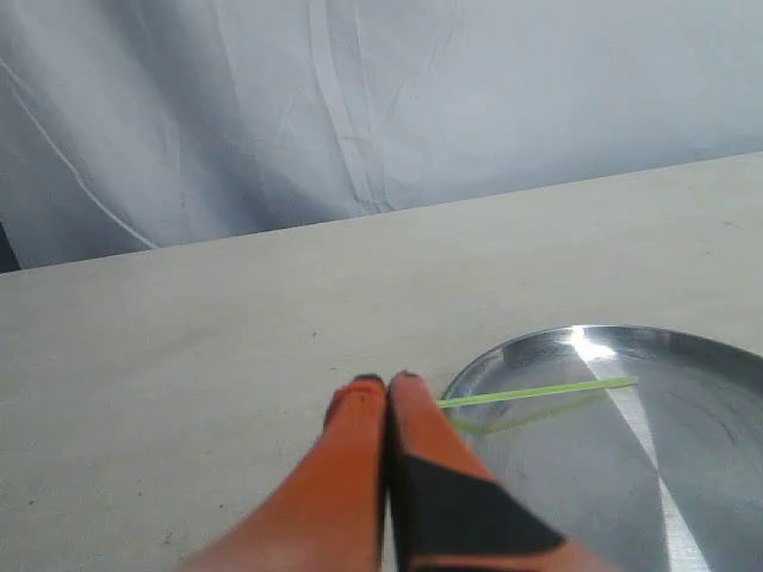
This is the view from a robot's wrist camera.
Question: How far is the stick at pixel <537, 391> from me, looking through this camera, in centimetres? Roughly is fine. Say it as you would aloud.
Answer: Forty centimetres.

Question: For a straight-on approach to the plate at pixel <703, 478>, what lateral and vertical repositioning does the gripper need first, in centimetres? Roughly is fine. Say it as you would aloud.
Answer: Eighteen centimetres right and sixteen centimetres down.

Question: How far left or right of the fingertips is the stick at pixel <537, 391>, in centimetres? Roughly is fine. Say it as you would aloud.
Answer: Ten centimetres right.

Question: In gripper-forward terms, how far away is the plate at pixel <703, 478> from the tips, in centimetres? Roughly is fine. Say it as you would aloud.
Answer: Seventeen centimetres.

